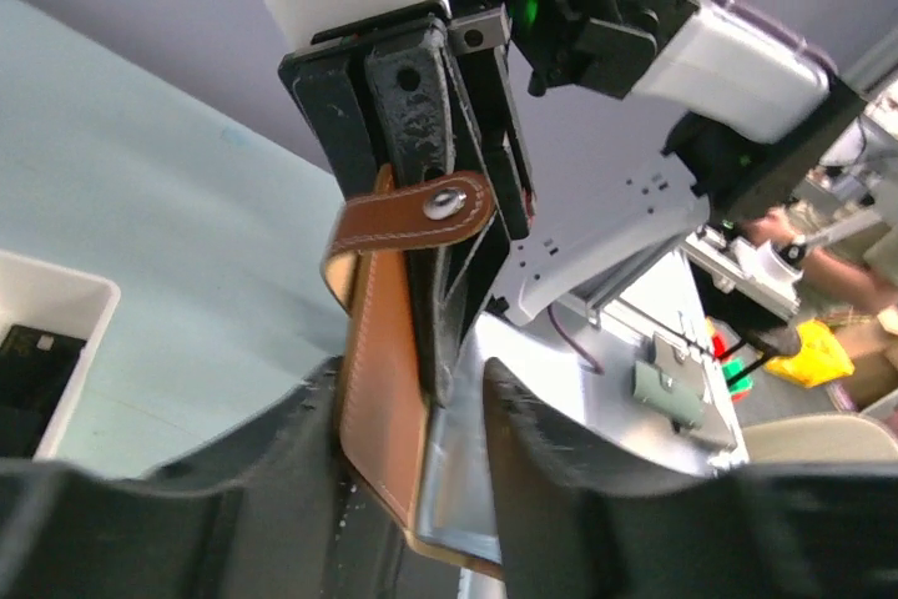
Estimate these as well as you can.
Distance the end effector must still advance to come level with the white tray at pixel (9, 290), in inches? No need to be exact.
7 in

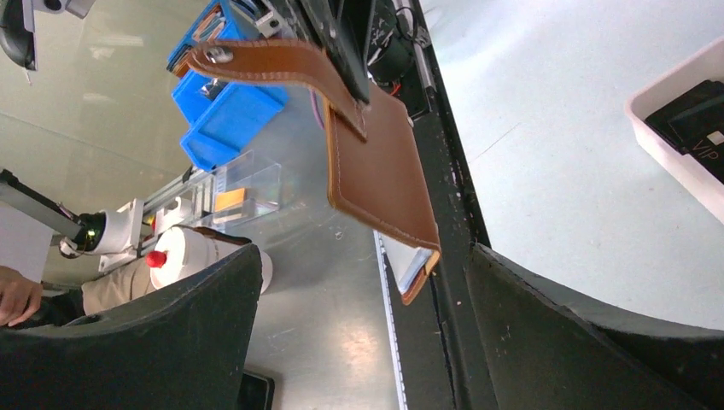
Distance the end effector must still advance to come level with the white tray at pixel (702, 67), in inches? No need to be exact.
8 in

